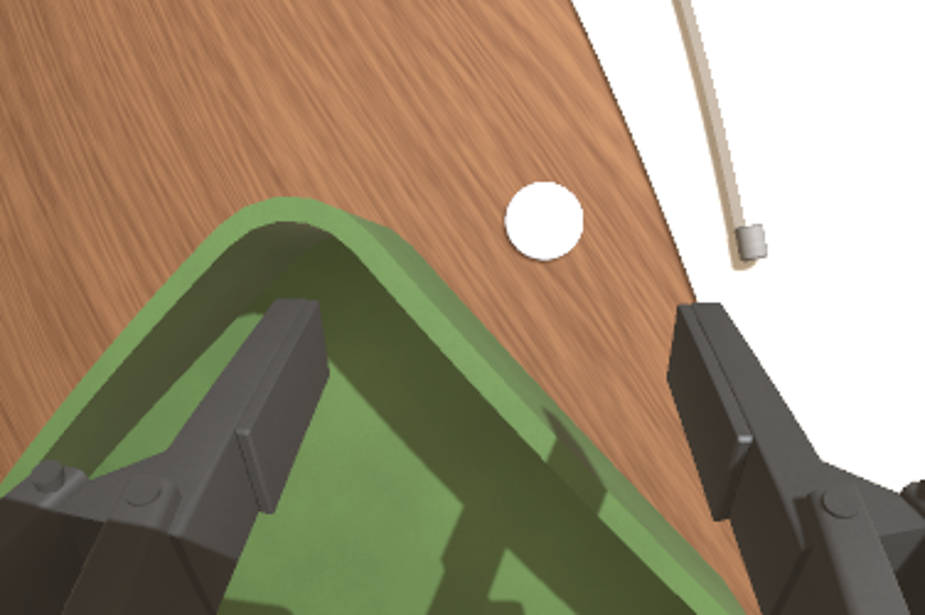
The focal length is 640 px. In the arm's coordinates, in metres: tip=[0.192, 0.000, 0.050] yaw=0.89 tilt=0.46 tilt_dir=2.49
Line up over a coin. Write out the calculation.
Coin: at (544, 220)
Spot straight below the gripper: (506, 314)
Offset right in the picture ≈ 0.012 m
Offset up in the picture ≈ 0.029 m
Picture right, in the arm's axes = (cos(yaw), sin(yaw)) = (cos(0.89), sin(0.89)) = (0.629, 0.777)
Picture up, in the arm's axes = (-sin(yaw), cos(yaw)) = (-0.777, 0.629)
Move = offset right × picture right + offset up × picture up = 0.012 × (0.629, 0.777) + 0.029 × (-0.777, 0.629) = (-0.015, 0.028) m
New position = tip + move = (0.192, 0.000) + (-0.015, 0.028) = (0.177, 0.028) m
Length of the move = √((-0.015)² + 0.028²) = 0.032 m
Already lined up (within 0.02 m)? 0.032 ≥ 0.02, so no
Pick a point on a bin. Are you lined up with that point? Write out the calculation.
Bin: at (424, 574)
Spot straight below the gripper: (506, 314)
Offset right in the picture ≈ -0.027 m
Offset up in the picture ≈ -0.087 m
Picture right, in the arm's axes = (cos(yaw), sin(yaw)) = (cos(0.89), sin(0.89)) = (0.629, 0.777)
Picture up, in the arm's axes = (-sin(yaw), cos(yaw)) = (-0.777, 0.629)
Move = offset right × picture right + offset up × picture up = -0.027 × (0.629, 0.777) + (-0.087) × (-0.777, 0.629) = (0.051, -0.076) m
New position = tip + move = (0.192, 0.000) + (0.051, -0.076) = (0.243, -0.076) m
Length of the move = √(0.051² + (-0.076)²) = 0.092 m
Lined up (within 0.02 m)? 0.092 ≥ 0.02, so no
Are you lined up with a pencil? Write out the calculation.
Pencil: at (722, 111)
Spot straight below the gripper: (506, 314)
Offset right in the picture ≈ 0.067 m
Offset up in the picture ≈ 0.063 m
Picture right, in the arm's axes = (cos(yaw), sin(yaw)) = (cos(0.89), sin(0.89)) = (0.629, 0.777)
Picture up, in the arm's axes = (-sin(yaw), cos(yaw)) = (-0.777, 0.629)
Move = offset right × picture right + offset up × picture up = 0.067 × (0.629, 0.777) + 0.063 × (-0.777, 0.629) = (-0.007, 0.092) m
New position = tip + move = (0.192, 0.000) + (-0.007, 0.092) = (0.185, 0.092) m
Length of the move = √((-0.007)² + 0.092²) = 0.092 m
Lined up (within 0.02 m)? 0.092 ≥ 0.02, so no
